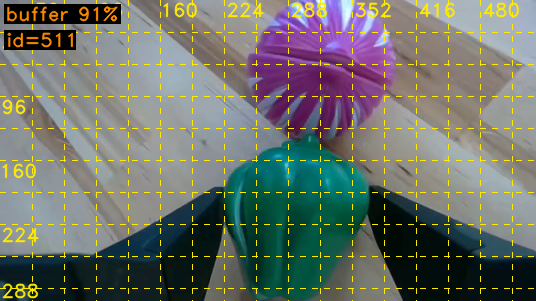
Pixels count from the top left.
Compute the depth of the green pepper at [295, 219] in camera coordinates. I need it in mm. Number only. 81
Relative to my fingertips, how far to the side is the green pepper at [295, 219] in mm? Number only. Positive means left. +4
